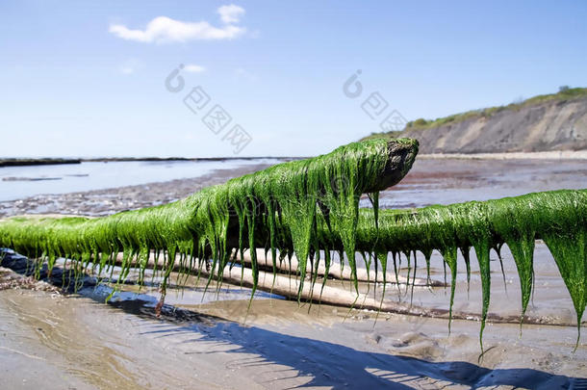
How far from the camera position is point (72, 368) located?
3.82m

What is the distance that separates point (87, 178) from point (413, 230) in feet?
139

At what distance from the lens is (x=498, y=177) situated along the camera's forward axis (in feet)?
88.8

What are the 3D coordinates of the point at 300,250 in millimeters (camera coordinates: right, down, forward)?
(53, 411, 3082)

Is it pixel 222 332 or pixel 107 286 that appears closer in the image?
pixel 222 332

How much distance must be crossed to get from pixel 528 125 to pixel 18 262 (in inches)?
2712

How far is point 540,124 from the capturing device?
6044cm

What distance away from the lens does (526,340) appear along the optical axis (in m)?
4.43

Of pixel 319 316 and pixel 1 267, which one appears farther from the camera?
pixel 1 267

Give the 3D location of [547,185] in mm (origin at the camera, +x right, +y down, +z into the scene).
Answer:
(12110, -460, 20000)

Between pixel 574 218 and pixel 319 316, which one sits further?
pixel 319 316

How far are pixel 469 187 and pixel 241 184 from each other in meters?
20.5

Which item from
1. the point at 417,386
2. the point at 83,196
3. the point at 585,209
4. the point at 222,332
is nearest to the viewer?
the point at 585,209

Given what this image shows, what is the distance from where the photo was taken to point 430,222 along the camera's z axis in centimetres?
306

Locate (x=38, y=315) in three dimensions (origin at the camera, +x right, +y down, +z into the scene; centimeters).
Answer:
(-319, 151, 524)

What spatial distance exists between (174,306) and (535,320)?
4.57 m

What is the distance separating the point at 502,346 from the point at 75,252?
206 inches

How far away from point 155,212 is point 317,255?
2011 millimetres

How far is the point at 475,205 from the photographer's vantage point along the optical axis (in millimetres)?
2828

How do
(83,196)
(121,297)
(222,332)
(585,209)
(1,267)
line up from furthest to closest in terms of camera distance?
(83,196) → (1,267) → (121,297) → (222,332) → (585,209)

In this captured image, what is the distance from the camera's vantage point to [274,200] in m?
3.24

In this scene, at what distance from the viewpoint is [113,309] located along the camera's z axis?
5582mm

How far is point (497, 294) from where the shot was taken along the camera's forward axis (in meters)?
5.82
